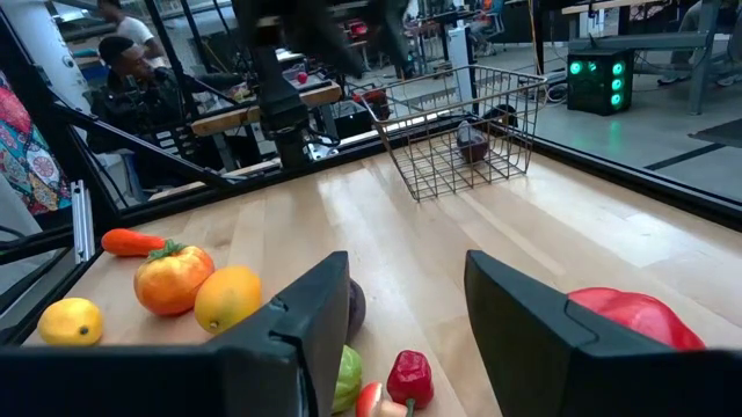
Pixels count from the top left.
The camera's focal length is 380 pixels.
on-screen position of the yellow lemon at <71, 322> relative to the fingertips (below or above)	Below.
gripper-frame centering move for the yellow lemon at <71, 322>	Left 31.4 cm / down 18.5 cm.
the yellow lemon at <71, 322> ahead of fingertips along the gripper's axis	21.6 cm.
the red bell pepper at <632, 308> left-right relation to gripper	Right.
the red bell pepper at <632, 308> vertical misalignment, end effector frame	Down 5.9 cm.
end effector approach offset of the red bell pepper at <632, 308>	6.5 cm.
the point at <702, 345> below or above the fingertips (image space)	Below.
